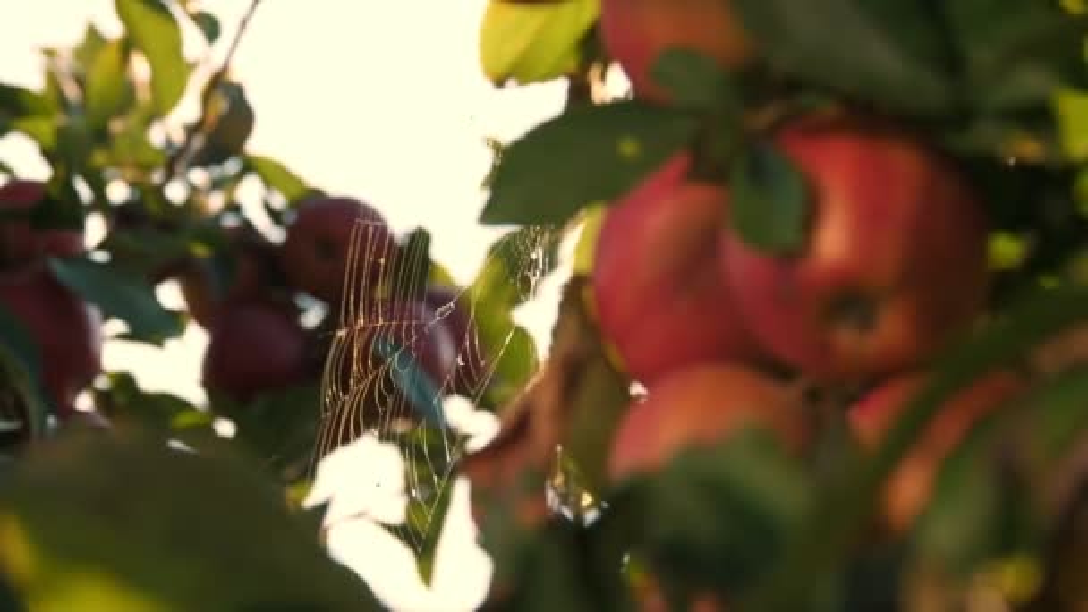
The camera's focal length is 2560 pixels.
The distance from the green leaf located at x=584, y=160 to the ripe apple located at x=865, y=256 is 95 mm.
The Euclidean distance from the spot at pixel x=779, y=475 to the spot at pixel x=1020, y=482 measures 63 mm.
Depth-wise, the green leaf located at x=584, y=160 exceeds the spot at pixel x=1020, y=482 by 103 mm.
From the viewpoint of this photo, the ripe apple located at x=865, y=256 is 719 mm away.
